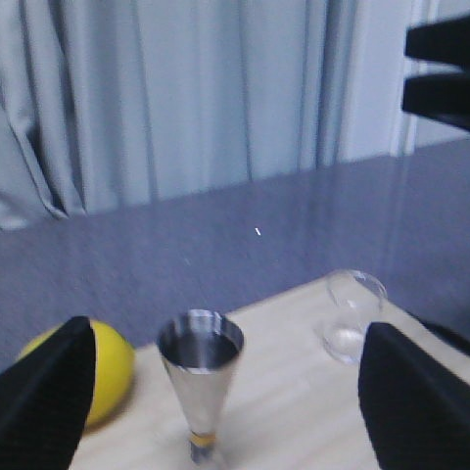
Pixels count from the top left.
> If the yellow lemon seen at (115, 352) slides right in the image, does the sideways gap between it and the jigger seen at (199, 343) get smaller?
yes
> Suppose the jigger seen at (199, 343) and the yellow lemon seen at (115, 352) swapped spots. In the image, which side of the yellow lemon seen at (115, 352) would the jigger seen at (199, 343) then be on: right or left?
left
